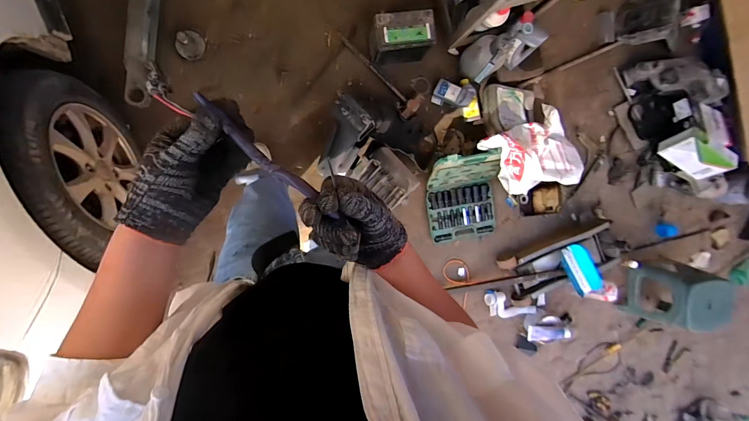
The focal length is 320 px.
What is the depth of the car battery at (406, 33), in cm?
129.7
